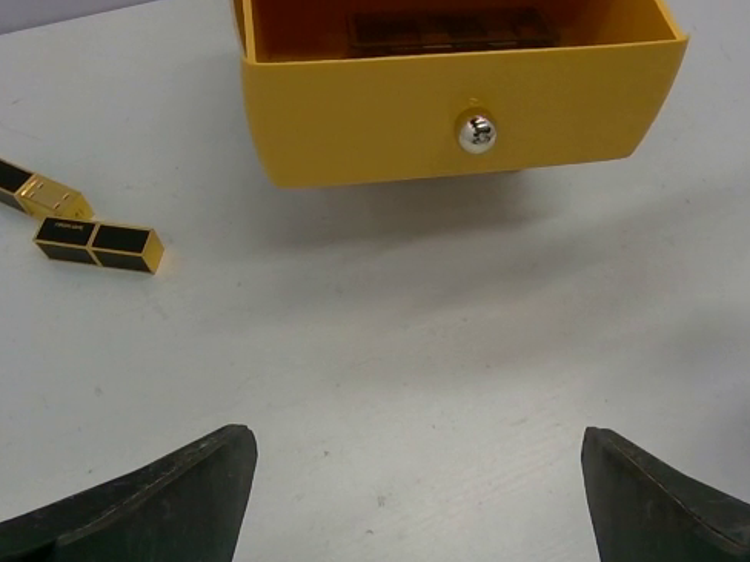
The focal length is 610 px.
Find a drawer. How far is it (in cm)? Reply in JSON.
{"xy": [337, 117], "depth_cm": 28.8}
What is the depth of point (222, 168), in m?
0.459
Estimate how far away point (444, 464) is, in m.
0.376
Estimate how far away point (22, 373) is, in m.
0.377
